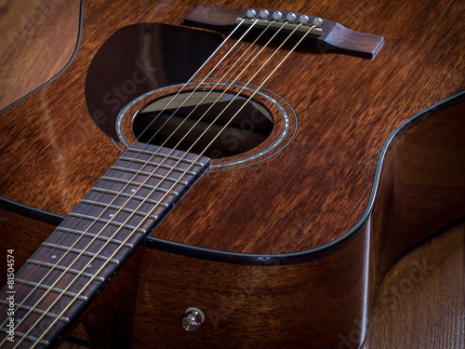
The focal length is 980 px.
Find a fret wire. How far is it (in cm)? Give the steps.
Pixel: (129, 196)
Opposite edges: (90, 189), (167, 205)
Size in pixels = √((167 - 90)² + (205 - 189)²) = 79 px
Real size ≈ 5.0 cm
Distance = focal length · real size / size in pixels = 980 · 5.0 / 79 = 62.0 cm
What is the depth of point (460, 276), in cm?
77.2
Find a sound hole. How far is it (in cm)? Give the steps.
Pixel: (204, 124)
Opposite edges: (133, 122), (272, 124)
Size in pixels = √((272 - 133)² + (124 - 122)²) = 139 px
Real size ≈ 10.6 cm
Distance = focal length · real size / size in pixels = 980 · 10.6 / 139 = 74.7 cm
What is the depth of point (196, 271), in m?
0.60
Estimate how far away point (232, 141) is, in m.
0.75
